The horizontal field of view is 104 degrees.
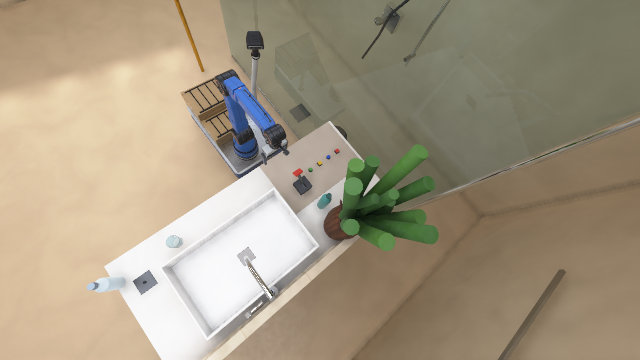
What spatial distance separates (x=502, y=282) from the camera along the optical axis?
66.25 inches

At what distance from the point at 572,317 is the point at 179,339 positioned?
1905mm

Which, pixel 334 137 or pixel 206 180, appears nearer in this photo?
pixel 334 137

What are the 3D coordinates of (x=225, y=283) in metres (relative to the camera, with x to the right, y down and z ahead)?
(-0.526, 0.576, 1.402)

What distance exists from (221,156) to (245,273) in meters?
1.292

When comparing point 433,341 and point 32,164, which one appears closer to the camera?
point 433,341

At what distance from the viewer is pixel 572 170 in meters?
1.846

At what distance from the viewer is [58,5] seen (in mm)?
2699

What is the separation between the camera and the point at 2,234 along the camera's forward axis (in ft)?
6.577

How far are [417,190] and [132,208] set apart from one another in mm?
2399

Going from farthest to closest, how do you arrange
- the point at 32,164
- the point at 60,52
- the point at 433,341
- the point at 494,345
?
the point at 60,52 → the point at 32,164 → the point at 433,341 → the point at 494,345

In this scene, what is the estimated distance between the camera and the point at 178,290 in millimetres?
1278

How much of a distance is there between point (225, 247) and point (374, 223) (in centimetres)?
89.7

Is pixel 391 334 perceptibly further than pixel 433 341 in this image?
Yes

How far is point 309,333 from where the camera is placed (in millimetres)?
2161

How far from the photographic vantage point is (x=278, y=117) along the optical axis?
274.1 centimetres

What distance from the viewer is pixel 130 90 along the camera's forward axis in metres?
2.548

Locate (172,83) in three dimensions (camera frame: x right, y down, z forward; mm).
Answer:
(-1551, -1015, 2649)

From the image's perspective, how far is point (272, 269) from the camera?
146.5 cm

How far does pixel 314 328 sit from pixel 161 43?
10.875ft

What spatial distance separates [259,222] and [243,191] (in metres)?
0.224

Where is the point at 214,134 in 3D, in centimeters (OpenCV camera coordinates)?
(-89.7, -38.7, 214.2)

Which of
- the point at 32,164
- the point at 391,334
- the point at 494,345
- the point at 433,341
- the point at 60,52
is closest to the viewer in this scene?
the point at 494,345
